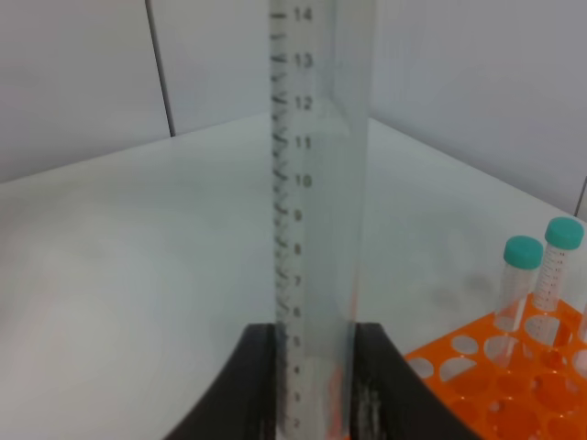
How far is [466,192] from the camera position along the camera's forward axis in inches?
22.98

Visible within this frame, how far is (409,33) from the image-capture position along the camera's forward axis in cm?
66.8

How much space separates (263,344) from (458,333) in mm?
318

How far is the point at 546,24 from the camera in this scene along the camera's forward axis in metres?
0.524

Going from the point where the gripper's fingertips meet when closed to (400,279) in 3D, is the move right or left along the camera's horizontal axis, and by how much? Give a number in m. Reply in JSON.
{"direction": "right", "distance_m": 0.086}

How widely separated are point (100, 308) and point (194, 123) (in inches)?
13.15

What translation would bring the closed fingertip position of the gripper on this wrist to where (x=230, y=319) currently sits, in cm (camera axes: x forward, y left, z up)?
(31.6, 5.3, -4.7)

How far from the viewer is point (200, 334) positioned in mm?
423

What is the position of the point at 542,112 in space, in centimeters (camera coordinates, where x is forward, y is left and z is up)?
(55.9, -24.5, 10.8)

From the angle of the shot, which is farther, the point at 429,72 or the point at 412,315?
the point at 429,72

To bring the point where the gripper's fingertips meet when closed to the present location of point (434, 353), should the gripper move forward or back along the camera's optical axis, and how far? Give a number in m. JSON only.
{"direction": "forward", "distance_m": 0.262}

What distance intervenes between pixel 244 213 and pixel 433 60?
0.292m

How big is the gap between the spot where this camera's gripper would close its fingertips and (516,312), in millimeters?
282

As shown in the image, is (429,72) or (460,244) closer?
(460,244)

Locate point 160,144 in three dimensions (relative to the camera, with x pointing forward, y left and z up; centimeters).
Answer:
(68.6, 16.5, 9.4)

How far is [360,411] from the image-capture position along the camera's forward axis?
0.333 feet

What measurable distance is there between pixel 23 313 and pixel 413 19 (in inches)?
20.21

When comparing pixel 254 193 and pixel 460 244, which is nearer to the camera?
pixel 460 244

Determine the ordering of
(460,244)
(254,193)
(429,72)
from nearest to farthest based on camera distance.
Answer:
(460,244) < (254,193) < (429,72)

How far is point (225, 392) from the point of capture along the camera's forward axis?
0.287 ft

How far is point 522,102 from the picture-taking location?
0.574m

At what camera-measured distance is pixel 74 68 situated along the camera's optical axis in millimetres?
609

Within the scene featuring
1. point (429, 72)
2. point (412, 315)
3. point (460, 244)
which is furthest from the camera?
point (429, 72)

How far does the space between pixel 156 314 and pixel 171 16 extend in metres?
0.361

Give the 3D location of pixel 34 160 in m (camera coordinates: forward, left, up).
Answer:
(0.638, 0.295, 0.068)

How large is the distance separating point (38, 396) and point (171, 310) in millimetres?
110

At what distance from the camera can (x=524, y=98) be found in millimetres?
570
